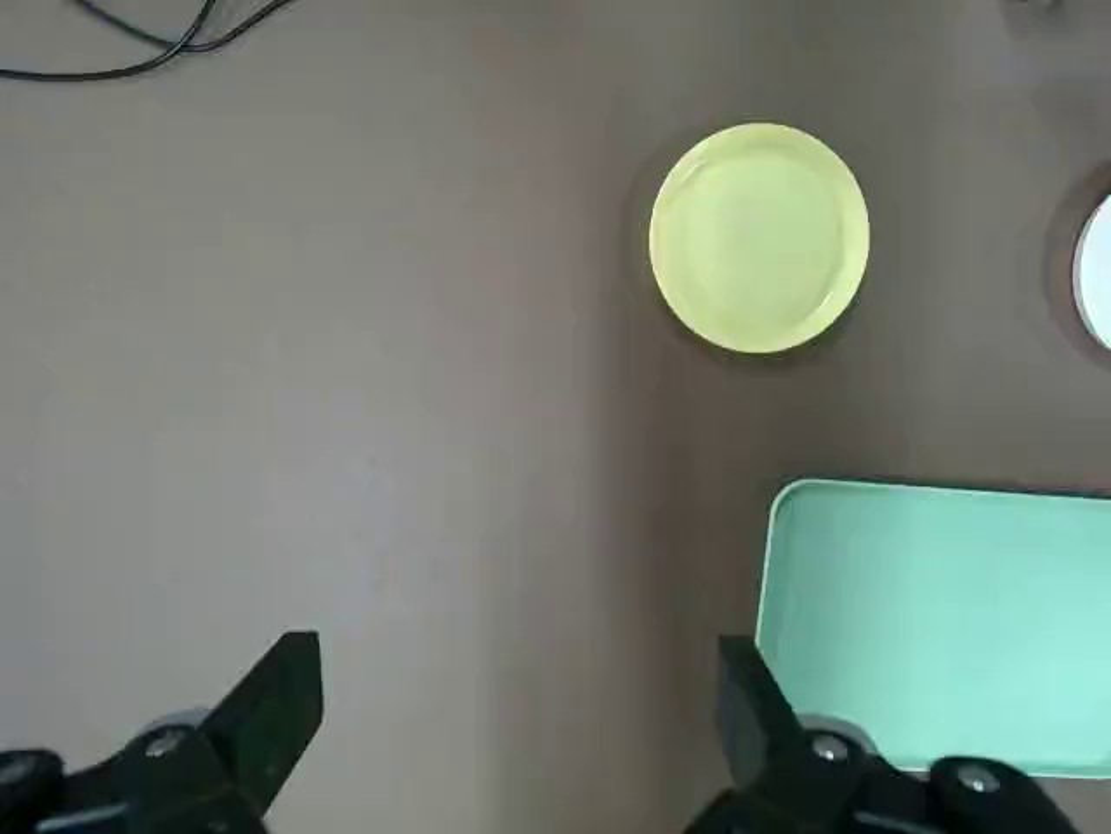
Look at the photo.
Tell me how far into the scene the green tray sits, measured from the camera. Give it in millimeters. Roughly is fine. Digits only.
613

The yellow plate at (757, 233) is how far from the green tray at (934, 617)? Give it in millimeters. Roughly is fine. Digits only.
384

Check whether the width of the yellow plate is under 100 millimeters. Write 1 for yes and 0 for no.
0

